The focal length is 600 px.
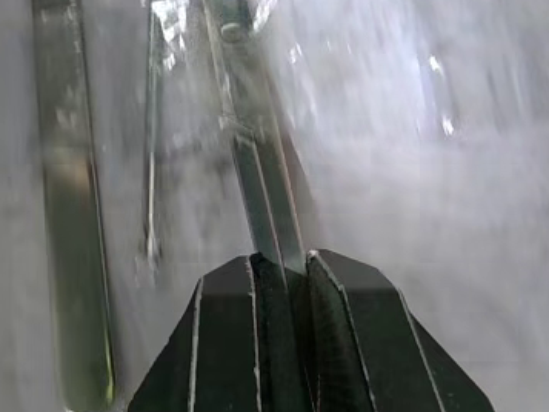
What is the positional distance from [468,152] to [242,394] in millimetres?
77

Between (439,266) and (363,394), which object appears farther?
(439,266)

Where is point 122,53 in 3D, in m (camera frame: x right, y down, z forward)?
(-0.029, -0.029, 0.113)

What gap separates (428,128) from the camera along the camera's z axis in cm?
11.9

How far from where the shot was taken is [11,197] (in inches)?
4.27

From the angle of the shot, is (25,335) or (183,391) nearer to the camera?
(183,391)

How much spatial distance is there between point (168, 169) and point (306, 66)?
0.108 ft

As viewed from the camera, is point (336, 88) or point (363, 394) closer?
point (363, 394)

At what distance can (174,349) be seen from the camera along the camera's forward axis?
0.069 m

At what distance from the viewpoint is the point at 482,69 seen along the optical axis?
12.3 cm

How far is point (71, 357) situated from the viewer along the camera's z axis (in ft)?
0.335

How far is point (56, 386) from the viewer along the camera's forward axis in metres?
0.101

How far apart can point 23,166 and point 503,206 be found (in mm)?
93

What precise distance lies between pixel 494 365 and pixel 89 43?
0.100m

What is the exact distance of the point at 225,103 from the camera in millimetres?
112

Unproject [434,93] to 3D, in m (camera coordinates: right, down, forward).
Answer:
(0.031, -0.022, 0.120)

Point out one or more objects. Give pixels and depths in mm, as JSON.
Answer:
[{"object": "slim probe", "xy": [154, 71], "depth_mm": 112}, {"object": "flat steel blade", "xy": [242, 146], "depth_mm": 110}, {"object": "flat handle", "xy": [73, 255], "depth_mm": 105}]

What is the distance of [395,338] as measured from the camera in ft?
0.231
